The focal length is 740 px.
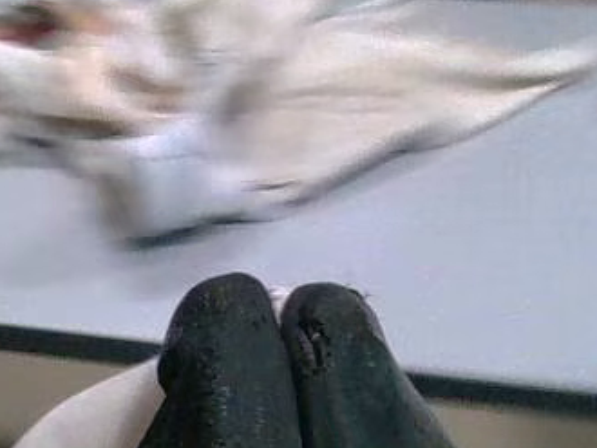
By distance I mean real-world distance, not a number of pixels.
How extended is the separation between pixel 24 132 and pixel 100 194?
7.6cm

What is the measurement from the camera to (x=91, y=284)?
14.49 inches

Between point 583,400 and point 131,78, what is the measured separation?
33.9 cm

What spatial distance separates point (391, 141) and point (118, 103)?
0.595 ft

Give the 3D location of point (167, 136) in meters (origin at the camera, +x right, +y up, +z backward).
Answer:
(-0.066, 0.044, -0.368)

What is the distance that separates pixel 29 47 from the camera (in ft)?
1.645

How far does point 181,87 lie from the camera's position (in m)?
0.498

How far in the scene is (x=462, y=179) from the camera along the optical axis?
1.593 ft

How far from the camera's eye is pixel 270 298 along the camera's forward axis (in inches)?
3.55

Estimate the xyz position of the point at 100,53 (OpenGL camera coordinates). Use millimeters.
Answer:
(-136, 116, -497)

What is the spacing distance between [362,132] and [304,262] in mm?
145

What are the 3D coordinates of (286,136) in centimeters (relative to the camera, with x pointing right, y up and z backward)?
(-0.9, 5.9, -51.2)

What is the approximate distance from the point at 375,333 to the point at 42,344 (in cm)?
29.5

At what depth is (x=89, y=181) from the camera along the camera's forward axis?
46.5 cm

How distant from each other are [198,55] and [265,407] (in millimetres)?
491

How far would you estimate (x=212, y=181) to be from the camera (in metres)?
0.377

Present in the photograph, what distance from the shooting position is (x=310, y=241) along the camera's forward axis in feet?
1.353

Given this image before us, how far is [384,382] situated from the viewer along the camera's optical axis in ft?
0.233
